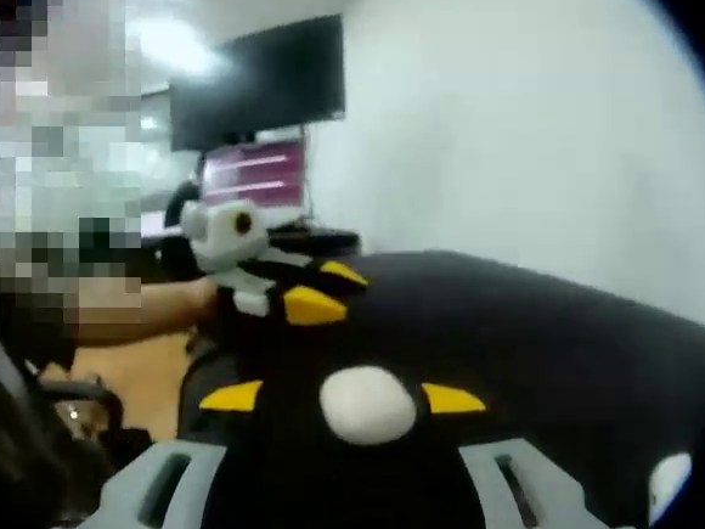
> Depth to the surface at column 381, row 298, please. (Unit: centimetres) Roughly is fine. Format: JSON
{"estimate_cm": 37}
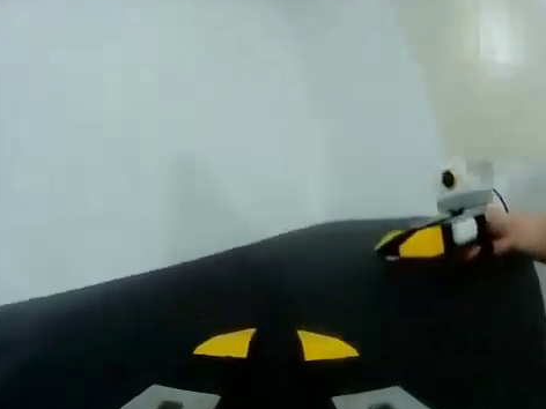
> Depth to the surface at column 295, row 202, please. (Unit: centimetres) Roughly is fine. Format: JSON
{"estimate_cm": 88}
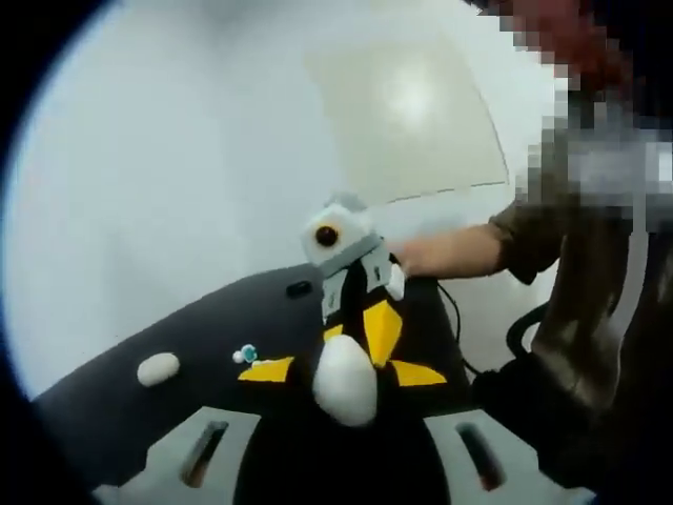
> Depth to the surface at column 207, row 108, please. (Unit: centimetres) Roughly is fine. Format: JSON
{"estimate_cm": 70}
